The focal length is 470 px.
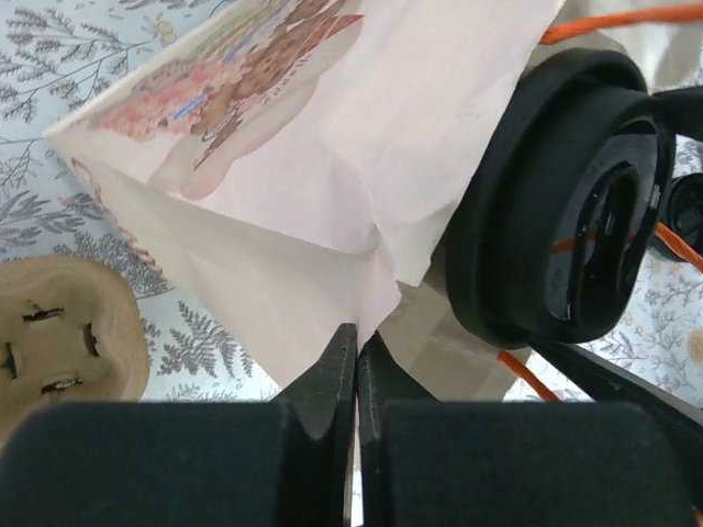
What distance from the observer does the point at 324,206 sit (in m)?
0.131

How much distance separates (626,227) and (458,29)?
74 millimetres

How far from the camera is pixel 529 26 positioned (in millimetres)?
115

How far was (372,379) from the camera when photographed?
96 mm

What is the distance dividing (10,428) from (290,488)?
0.297 metres

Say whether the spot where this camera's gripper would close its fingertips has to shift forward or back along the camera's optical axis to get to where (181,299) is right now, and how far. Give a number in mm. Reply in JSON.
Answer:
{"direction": "forward", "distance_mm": 201}

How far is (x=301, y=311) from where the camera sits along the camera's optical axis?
15.8cm

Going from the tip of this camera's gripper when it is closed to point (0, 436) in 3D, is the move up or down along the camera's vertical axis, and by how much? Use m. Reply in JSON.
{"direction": "down", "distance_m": 0.072}

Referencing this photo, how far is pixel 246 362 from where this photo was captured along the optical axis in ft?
1.179

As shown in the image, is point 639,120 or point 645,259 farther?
point 645,259

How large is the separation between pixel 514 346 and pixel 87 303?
0.850ft

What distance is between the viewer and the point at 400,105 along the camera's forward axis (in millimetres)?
127

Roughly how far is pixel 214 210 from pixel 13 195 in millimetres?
241

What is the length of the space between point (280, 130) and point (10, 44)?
11.67 inches

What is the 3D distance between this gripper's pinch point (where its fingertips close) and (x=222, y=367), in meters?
0.234

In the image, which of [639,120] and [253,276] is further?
[253,276]

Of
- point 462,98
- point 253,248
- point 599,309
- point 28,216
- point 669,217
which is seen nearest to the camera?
point 462,98

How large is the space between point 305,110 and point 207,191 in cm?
4.8

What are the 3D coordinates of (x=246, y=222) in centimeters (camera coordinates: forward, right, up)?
(15.5, -3.4, 1.3)

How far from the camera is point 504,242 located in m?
0.114

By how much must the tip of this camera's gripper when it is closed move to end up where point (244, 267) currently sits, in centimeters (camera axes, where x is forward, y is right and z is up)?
(2.8, -4.3, 1.9)

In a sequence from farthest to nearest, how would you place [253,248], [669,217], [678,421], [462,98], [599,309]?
[669,217], [253,248], [599,309], [462,98], [678,421]

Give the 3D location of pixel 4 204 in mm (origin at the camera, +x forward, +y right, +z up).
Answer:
(322, -233, 39)

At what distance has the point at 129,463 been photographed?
0.032m

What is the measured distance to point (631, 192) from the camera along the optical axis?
5.09 inches

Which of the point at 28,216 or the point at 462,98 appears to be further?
the point at 28,216

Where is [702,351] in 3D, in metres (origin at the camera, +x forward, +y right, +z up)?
(0.500, 0.386, -0.097)
